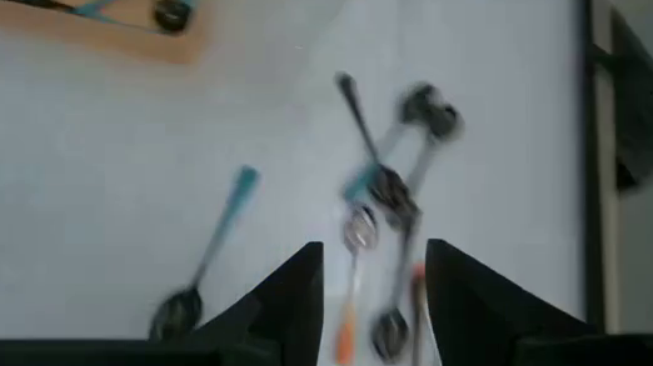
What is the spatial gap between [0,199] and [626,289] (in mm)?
1777

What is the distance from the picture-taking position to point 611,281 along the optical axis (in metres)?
0.47

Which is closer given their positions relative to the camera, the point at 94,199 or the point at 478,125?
the point at 94,199

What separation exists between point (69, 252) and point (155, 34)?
247 mm

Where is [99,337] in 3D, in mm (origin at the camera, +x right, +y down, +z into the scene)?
(-219, 150, 388)

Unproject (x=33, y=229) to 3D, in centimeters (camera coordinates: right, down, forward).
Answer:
(-29.2, 4.6, 40.1)

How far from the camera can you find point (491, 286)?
77mm

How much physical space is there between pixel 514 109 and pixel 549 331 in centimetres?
51.8

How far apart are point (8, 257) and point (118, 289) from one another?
109 millimetres

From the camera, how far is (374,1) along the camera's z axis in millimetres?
523

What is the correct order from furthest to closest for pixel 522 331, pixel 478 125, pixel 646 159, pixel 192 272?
1. pixel 646 159
2. pixel 478 125
3. pixel 192 272
4. pixel 522 331

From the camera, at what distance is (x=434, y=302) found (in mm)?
94

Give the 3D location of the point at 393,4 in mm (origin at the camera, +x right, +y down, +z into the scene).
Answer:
(86, -230, 526)

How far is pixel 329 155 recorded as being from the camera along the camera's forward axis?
1.529ft

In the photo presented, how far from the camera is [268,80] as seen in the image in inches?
18.71

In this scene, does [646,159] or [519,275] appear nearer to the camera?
[519,275]

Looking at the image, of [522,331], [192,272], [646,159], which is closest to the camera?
[522,331]

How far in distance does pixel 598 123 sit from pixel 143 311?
1.910 feet

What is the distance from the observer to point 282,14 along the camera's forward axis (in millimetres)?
498

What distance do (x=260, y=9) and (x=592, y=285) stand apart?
51.6 cm

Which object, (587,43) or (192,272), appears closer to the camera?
(192,272)

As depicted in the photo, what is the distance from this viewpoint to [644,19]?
5.613ft

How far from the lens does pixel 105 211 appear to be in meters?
0.41
